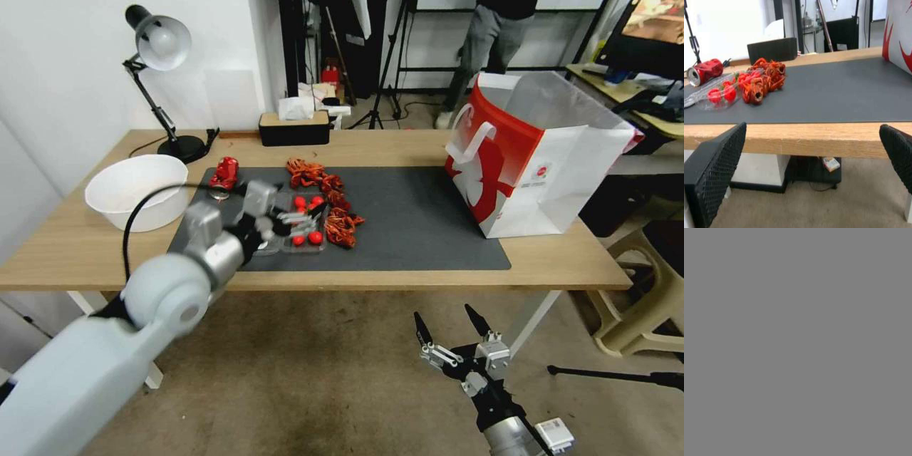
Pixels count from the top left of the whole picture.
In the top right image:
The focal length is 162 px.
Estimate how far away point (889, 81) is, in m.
0.331
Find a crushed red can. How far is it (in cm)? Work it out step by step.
Position in the image: (704, 70)
Endpoints: (688, 79), (721, 63)
Size in pixels = √((721 − 688)² + (79 − 63)²) = 37 px
Real size ≈ 13.7 cm
Distance from the camera = focal length × real size ÷ size in pixels = 162 × 13.7 ÷ 37 = 60.0 cm
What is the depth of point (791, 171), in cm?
131.7
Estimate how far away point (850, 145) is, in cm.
19.5
